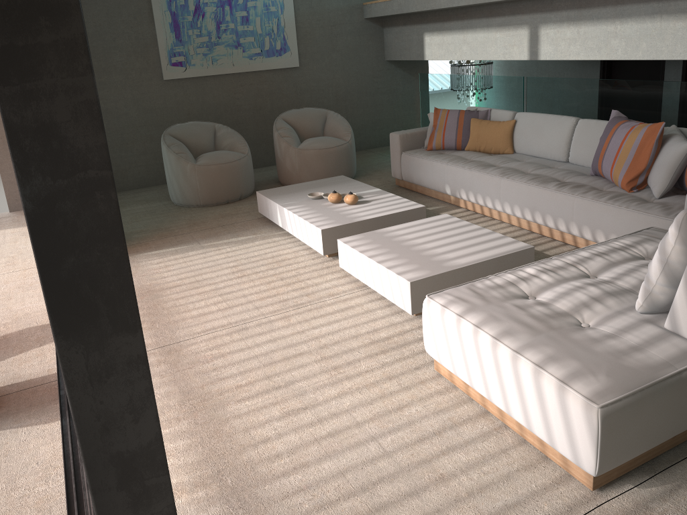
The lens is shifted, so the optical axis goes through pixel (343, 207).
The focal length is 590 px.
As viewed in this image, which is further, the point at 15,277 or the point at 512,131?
the point at 512,131

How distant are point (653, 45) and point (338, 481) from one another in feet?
13.6

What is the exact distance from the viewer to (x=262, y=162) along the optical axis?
7734 mm

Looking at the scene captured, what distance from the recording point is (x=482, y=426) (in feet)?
7.89

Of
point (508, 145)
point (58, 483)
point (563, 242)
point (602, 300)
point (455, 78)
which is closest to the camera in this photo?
point (58, 483)

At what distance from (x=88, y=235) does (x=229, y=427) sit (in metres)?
1.90

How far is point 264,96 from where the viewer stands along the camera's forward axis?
7.56m

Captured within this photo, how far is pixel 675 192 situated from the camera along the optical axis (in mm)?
4032

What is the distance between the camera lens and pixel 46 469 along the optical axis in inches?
93.9

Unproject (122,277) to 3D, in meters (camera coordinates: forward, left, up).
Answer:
(0.89, 0.33, -0.10)

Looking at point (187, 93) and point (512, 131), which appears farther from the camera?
point (187, 93)

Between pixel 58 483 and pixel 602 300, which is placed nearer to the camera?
pixel 58 483

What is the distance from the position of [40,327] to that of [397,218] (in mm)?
2525

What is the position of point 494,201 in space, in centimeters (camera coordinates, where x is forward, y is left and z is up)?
(482, -123, 5)

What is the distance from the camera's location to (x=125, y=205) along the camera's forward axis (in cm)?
636

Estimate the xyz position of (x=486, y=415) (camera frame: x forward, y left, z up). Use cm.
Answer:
(247, -60, -87)

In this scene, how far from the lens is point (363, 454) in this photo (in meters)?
2.30

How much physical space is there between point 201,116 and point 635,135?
496cm

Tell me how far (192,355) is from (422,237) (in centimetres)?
164

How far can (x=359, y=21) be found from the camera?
7925mm

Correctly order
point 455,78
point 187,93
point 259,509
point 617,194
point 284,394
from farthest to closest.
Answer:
point 455,78 > point 187,93 > point 617,194 > point 284,394 > point 259,509

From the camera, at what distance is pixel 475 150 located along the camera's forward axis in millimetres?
5672

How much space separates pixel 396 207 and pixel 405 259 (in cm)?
112
